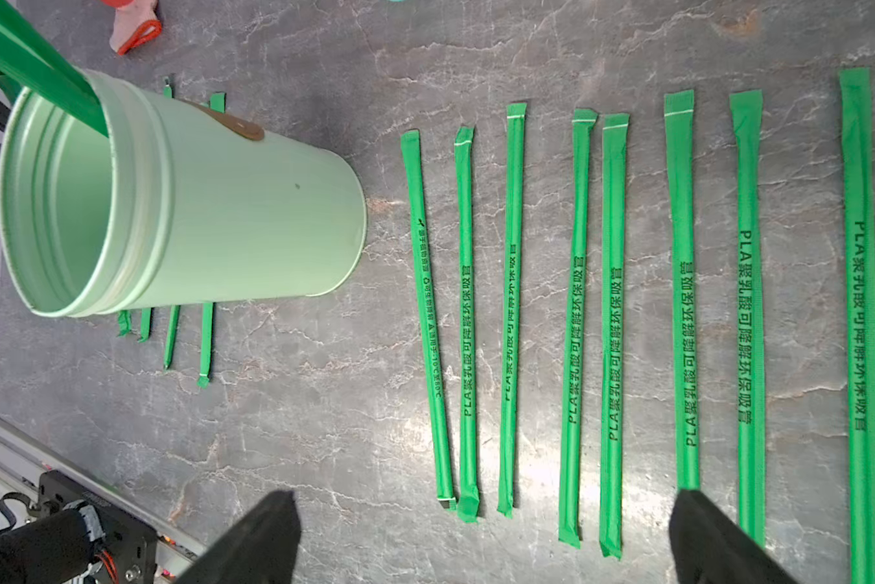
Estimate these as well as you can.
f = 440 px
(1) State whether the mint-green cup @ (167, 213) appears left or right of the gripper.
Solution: left
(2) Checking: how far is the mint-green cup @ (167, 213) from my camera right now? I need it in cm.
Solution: approximately 19.1 cm
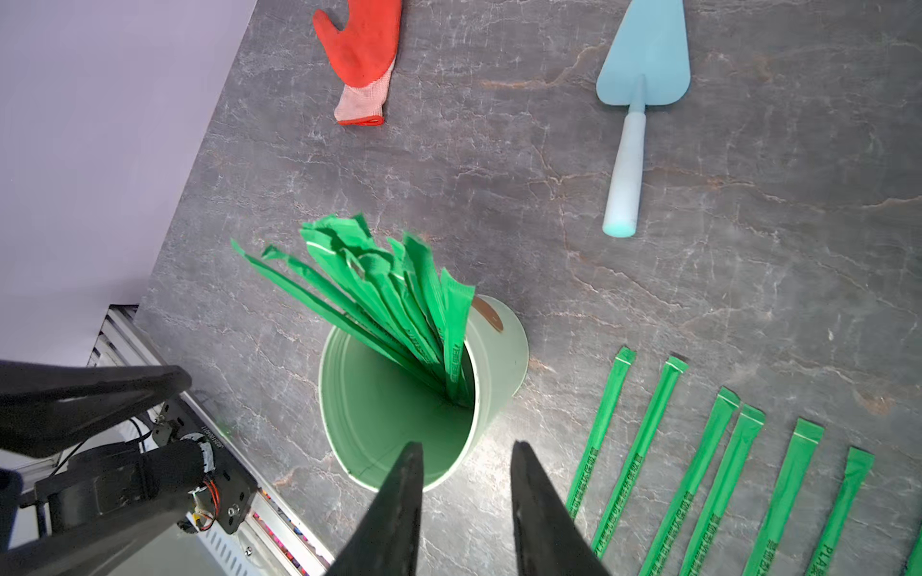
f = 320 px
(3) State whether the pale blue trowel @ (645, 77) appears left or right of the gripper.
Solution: right
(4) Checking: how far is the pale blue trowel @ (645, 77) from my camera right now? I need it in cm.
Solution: approximately 28.4 cm
